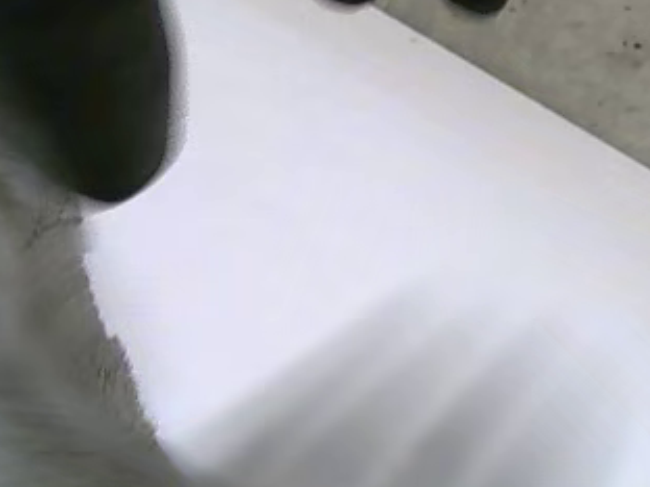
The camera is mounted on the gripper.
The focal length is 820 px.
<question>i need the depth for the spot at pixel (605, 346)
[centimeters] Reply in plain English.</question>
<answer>The depth of the spot at pixel (605, 346) is 41.4 centimeters.</answer>
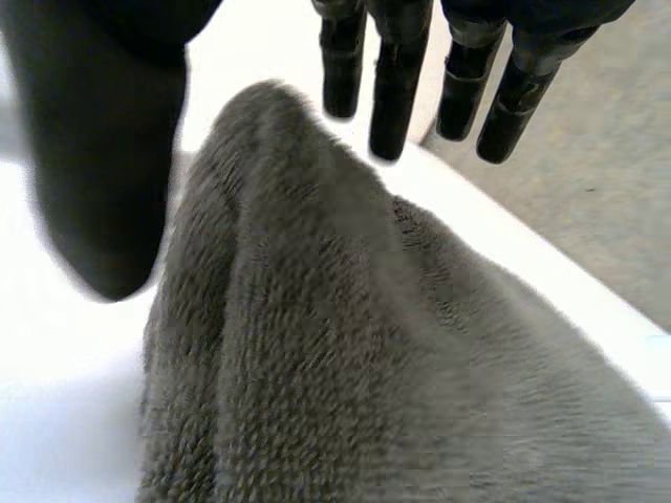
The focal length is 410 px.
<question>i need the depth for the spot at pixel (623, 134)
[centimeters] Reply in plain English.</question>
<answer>The depth of the spot at pixel (623, 134) is 59.8 centimeters.</answer>
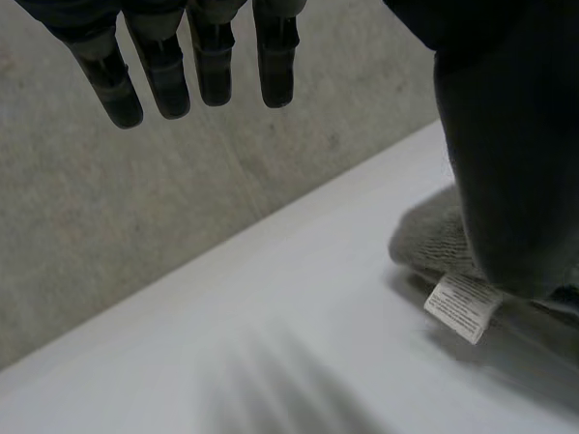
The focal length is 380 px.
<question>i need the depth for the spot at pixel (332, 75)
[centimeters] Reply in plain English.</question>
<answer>The depth of the spot at pixel (332, 75) is 77.3 centimeters.</answer>
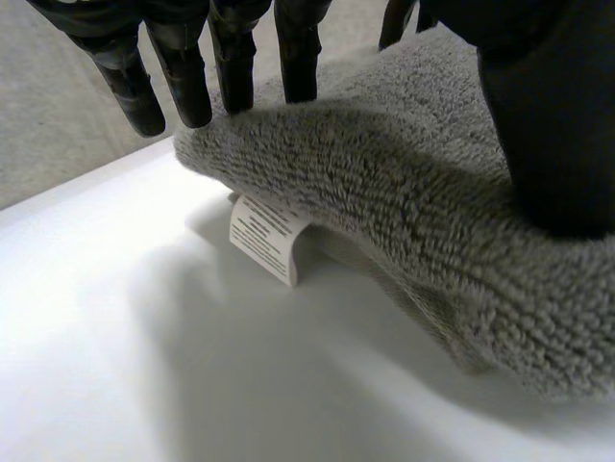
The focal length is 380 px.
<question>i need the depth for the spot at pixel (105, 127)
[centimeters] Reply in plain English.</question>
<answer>The depth of the spot at pixel (105, 127) is 58.9 centimeters.</answer>
